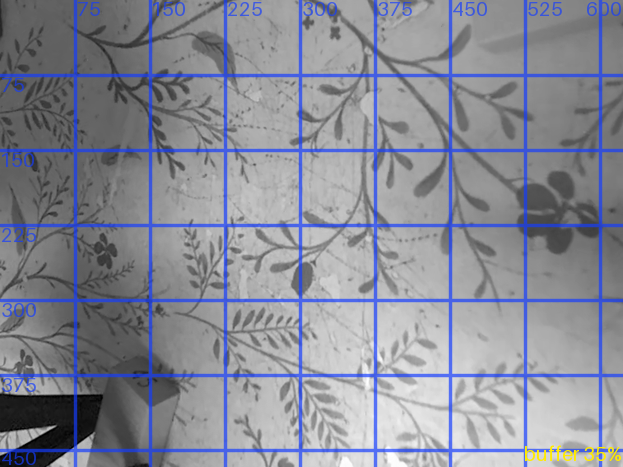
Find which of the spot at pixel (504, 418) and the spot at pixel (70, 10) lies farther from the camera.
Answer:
the spot at pixel (70, 10)
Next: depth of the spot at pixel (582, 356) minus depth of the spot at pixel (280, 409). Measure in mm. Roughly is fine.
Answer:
-61 mm
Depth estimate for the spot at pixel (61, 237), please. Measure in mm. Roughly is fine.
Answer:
263 mm
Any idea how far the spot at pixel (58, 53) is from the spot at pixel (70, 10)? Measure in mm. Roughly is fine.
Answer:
19 mm
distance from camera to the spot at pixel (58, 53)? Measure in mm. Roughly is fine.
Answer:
250 mm
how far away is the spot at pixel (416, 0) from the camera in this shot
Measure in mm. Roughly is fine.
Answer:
149 mm
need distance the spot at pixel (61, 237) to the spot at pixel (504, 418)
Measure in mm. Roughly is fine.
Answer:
206 mm
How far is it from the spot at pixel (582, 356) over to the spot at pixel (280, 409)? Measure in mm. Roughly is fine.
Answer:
102 mm
